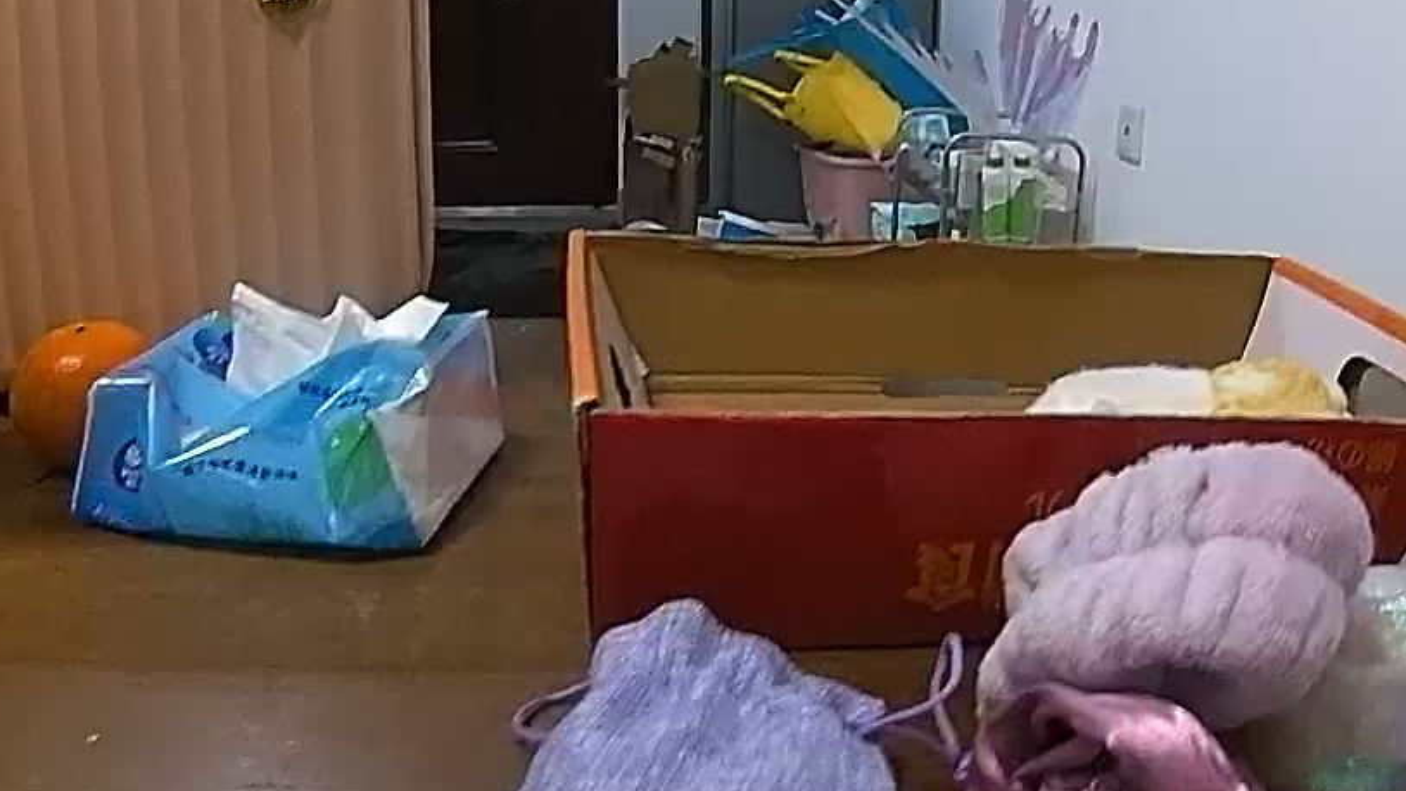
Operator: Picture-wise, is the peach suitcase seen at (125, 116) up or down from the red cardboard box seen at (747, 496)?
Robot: up
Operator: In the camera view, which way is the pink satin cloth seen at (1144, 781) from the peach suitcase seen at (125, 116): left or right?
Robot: right
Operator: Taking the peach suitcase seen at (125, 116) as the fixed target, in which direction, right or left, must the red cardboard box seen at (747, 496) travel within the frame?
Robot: left
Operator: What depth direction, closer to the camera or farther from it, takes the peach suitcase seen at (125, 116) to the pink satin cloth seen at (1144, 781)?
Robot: closer
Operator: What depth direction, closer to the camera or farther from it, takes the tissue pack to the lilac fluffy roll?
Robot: closer
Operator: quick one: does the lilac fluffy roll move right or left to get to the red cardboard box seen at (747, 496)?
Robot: left
